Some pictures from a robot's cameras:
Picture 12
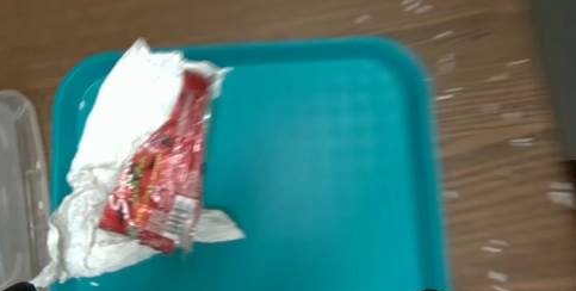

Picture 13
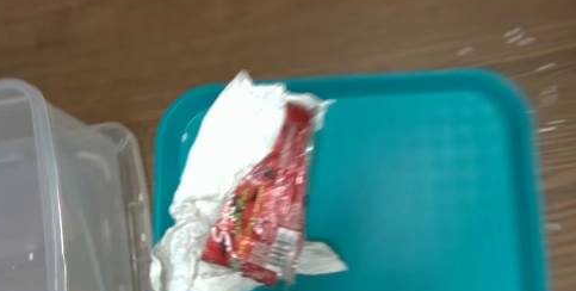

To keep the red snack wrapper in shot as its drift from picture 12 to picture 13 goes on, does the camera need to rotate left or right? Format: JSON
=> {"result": "right"}
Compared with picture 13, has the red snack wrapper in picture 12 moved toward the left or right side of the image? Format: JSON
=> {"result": "left"}
